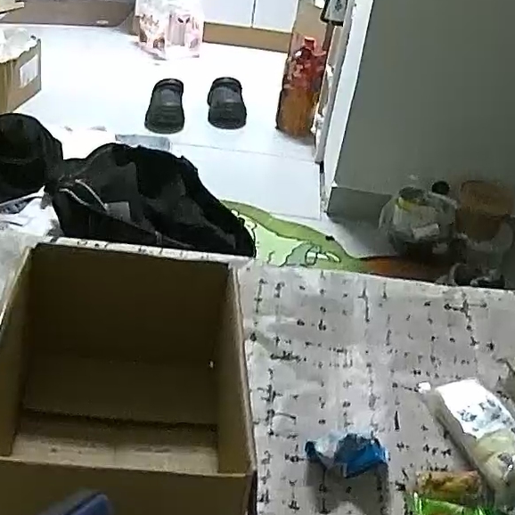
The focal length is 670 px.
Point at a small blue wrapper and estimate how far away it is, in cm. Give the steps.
Pixel: (346, 453)
Endpoints: (307, 458), (385, 451)
Span in pixels = √((385 - 307)² + (458 - 451)²) = 78 px
True span ≈ 5.5 cm
Depth = focal length × true span / span in pixels = 670 × 5.5 / 78 = 47.2 cm
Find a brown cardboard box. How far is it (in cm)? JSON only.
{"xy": [113, 385], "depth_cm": 48.1}
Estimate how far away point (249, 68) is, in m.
2.275
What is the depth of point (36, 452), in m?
0.423
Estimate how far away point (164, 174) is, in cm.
124.4
